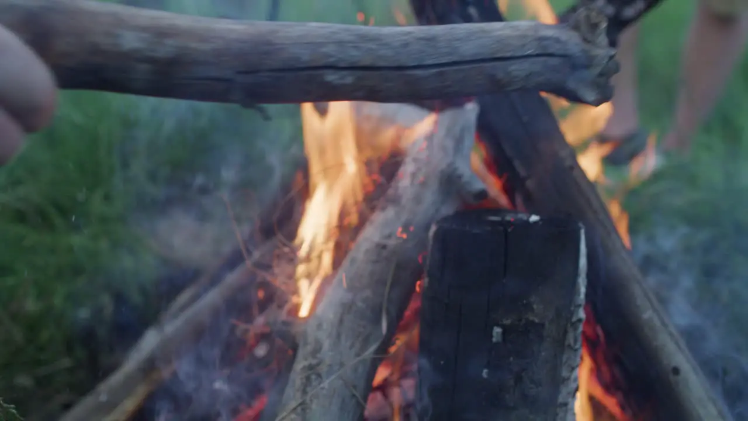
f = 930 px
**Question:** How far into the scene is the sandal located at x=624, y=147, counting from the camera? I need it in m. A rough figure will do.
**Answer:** 2.8 m

